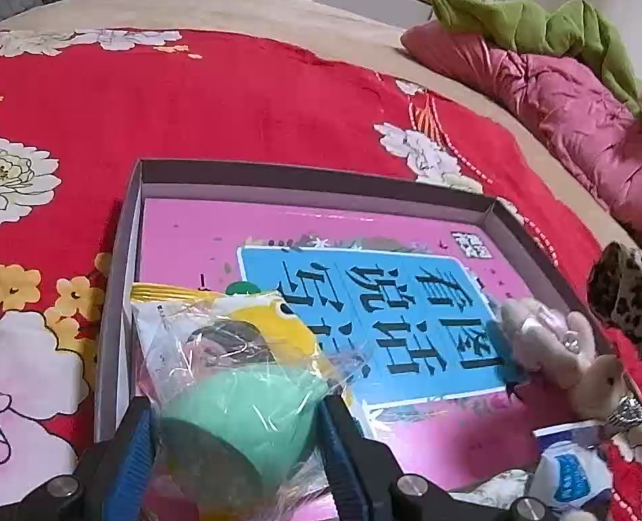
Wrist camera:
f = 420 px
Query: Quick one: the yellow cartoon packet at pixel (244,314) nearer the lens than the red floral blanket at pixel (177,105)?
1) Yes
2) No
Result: 1
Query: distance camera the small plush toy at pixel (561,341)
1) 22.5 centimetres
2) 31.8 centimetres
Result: 1
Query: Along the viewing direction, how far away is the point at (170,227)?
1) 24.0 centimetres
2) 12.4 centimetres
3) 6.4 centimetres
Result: 1
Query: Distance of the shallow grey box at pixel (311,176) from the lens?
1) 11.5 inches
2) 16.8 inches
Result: 1
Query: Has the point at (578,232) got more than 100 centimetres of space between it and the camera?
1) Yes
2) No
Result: 2
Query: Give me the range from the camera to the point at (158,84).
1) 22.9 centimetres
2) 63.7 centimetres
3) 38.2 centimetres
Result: 3
